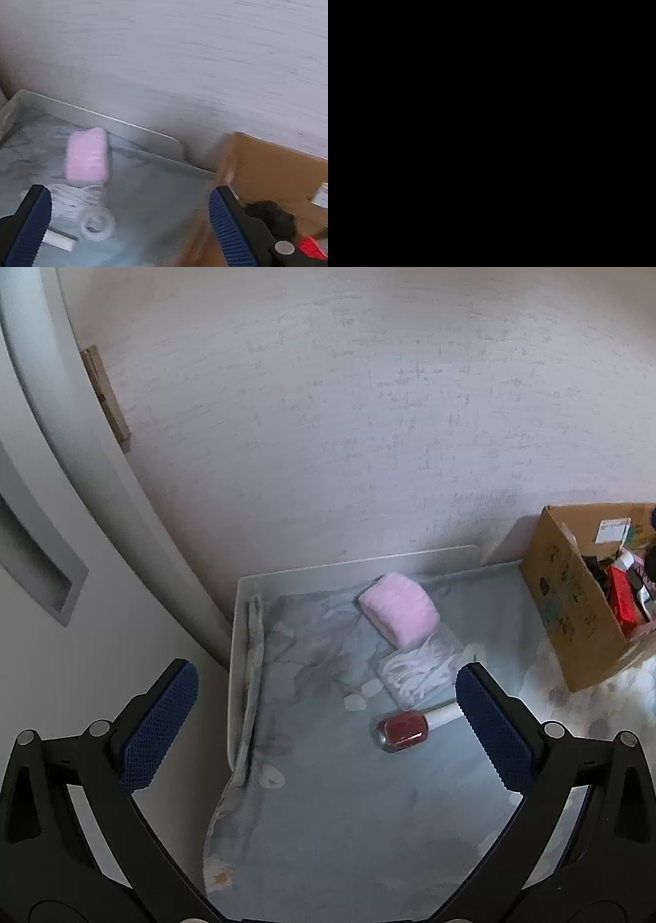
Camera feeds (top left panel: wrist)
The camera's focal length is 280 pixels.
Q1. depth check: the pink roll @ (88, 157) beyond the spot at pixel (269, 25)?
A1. yep

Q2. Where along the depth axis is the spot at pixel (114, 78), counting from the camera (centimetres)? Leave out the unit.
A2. 29.4

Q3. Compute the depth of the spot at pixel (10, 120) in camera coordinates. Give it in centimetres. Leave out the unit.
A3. 36.5

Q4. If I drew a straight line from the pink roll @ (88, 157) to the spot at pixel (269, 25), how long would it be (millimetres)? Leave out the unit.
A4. 242

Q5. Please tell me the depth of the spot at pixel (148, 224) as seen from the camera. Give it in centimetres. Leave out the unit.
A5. 30.3

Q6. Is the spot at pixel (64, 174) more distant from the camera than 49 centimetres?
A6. nope

